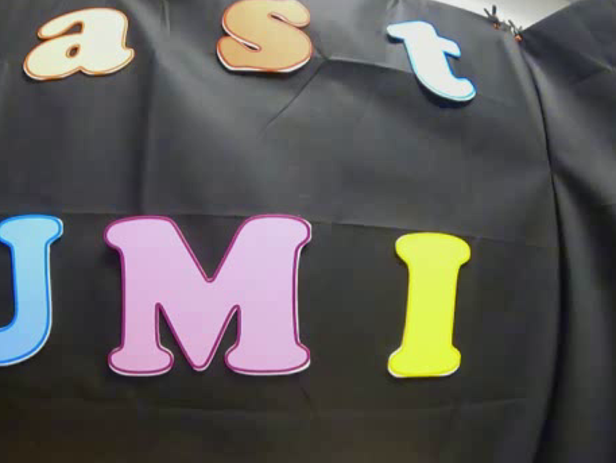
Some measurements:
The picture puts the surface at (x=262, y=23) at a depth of 36.6 inches.
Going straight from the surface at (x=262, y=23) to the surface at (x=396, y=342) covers 33.6 inches.
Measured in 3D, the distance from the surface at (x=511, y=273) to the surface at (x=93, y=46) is 42.3 inches.
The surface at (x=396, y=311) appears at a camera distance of 31.1 inches.
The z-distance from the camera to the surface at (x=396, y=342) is 30.6 inches.
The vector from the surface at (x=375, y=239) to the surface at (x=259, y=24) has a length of 24.8 inches.
